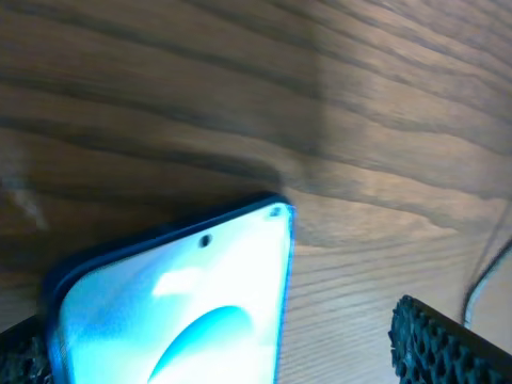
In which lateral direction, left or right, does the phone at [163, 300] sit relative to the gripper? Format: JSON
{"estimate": "left"}
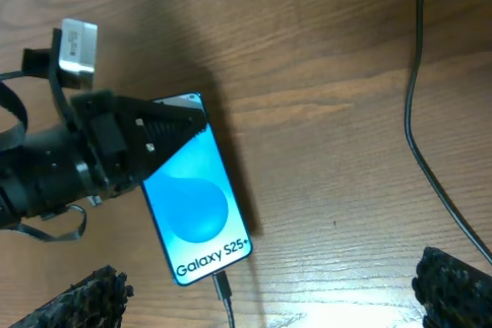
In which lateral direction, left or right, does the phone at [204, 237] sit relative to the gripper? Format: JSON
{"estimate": "left"}
